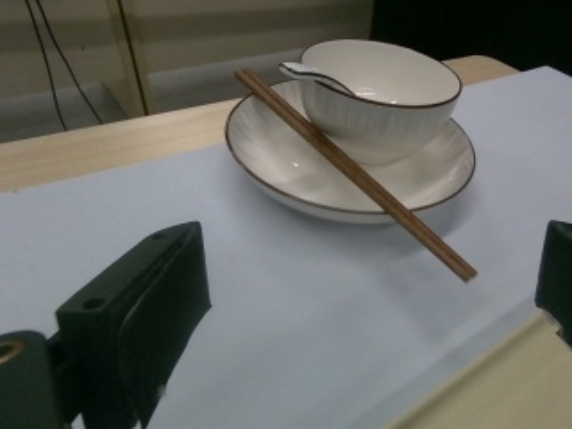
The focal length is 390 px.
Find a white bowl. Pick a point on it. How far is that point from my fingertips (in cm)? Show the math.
Where the fingertips would meet: pixel (367, 240), depth ~ 11.4 cm
White bowl: pixel (383, 122), depth ~ 23.9 cm
Ahead = object depth - fingertip depth = 23.9 - 11.4 = 12.5 cm
Right of the fingertips ~ 2.1 cm
Down from the fingertips ~ -6.4 cm
Distance = sqrt(ahead**2 + right**2 + down**2) = sqrt(12.5**2 + 2.1**2 + (-6.4)**2) = 14.2 cm
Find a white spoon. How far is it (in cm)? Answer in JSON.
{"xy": [301, 72], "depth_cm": 21.5}
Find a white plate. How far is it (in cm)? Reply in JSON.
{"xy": [424, 177], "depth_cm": 29.0}
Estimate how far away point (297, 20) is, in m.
1.538
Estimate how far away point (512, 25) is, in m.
1.022
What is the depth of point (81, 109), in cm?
125.7
